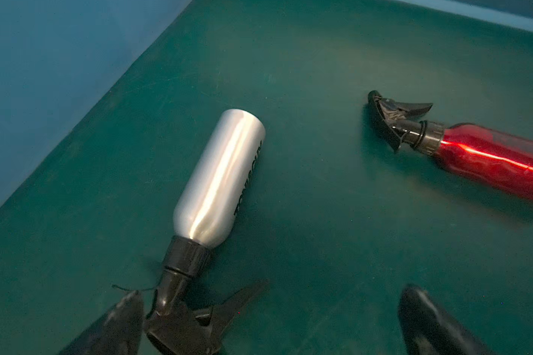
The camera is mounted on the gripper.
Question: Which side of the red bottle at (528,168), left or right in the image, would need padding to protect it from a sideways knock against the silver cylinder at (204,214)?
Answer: left

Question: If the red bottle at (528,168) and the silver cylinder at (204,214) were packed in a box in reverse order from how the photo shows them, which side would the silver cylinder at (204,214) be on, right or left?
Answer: right

